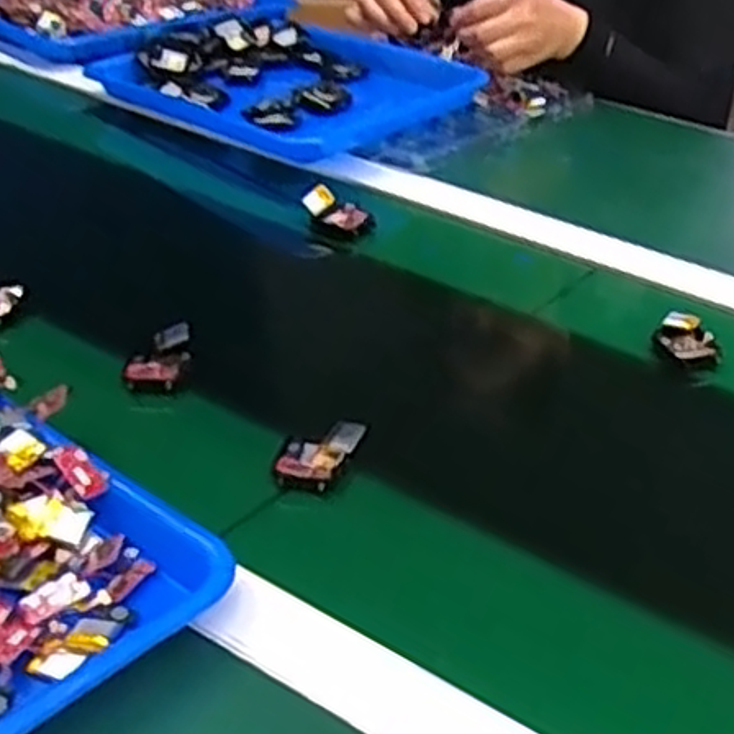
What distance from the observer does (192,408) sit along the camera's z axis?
0.691 meters

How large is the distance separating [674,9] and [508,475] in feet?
1.969

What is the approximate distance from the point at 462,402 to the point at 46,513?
89.7cm

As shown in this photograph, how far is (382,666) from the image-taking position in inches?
22.97

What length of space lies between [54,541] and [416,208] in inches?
17.04

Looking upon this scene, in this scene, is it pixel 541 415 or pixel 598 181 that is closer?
pixel 598 181

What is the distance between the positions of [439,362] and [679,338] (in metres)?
0.712

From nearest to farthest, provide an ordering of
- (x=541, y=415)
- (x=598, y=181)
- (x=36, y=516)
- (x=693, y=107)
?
(x=36, y=516), (x=598, y=181), (x=693, y=107), (x=541, y=415)

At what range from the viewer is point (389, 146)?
926 mm

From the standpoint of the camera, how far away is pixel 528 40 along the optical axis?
99.7 centimetres

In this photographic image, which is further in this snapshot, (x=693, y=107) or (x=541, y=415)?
(x=541, y=415)

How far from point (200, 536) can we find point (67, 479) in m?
0.077

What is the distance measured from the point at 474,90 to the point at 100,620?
2.122ft

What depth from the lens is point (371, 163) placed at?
34.40 inches

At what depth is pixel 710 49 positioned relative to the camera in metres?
1.084

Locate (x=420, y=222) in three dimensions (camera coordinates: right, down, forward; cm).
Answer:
(4.4, -11.3, 84.7)

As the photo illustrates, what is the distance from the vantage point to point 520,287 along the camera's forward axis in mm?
778

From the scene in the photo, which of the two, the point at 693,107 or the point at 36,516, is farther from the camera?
the point at 693,107

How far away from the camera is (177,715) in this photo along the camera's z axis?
1.486 ft

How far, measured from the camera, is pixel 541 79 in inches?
41.59

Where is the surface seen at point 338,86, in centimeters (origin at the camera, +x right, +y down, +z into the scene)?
(-2.2, -25.2, 99.4)

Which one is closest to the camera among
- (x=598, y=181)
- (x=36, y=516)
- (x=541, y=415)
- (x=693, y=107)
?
(x=36, y=516)

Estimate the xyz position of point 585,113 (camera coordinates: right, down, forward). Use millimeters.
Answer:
(214, -246, 1034)
